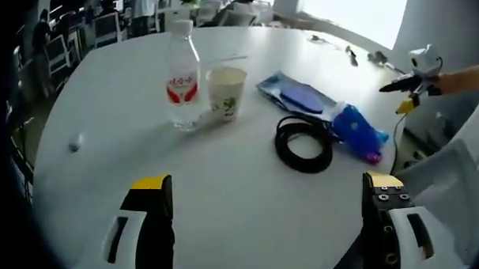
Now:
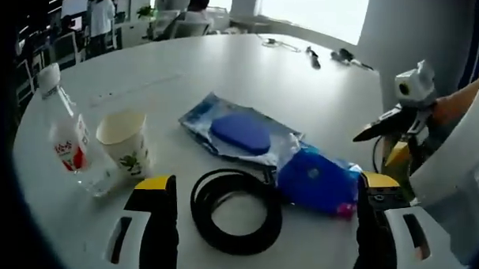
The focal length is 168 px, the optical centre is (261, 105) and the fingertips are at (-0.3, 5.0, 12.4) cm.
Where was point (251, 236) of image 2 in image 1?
[313, 159]
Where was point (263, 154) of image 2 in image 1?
[319, 114]
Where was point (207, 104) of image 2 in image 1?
[276, 78]
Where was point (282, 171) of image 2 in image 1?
[334, 120]
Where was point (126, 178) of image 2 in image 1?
[215, 119]
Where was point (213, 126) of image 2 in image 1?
[282, 92]
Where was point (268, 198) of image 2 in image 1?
[323, 140]
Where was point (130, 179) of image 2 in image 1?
[218, 120]
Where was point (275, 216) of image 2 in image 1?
[327, 151]
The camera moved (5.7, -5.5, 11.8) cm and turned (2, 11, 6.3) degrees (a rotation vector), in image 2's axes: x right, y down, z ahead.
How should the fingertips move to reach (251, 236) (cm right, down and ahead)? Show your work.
In image 1: (313, 159)
Lens distortion: too large to triangulate
Depth ~ 14.3 cm
Right of the camera ~ -1.1 cm
Down from the camera ~ 14.4 cm
From the fingertips = (right, down, depth) - fingertips = (-1.1, 14.4, 14.3) - (-0.3, 5.0, 12.4) = (-0.8, 9.4, 1.9) cm
Between the fingers? no
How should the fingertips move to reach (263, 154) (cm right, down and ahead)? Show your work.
In image 1: (319, 114)
Lens distortion: small
With the camera's turn undone = (319, 114) rotated by (-2, -11, -6.3) degrees = (286, 115)
Parallax in y = 115 - 154 = -39 px
Pixels from centre = 115 - 105 = 10 px
Depth = (focal length * move down - pixels from centre * move ahead) / parallax = (168 * (-5.5) - 10 * 11.8) / (-39) = (-924 - 118) / (-39) = -1042 / (-39) = 26.7 cm
Right of the camera ~ 0.3 cm
Down from the camera ~ 8.0 cm
From the fingertips = (right, down, depth) - fingertips = (0.3, 8.0, 26.7) - (-0.3, 5.0, 12.4) = (0.6, 3.0, 14.3) cm
Between the fingers? no
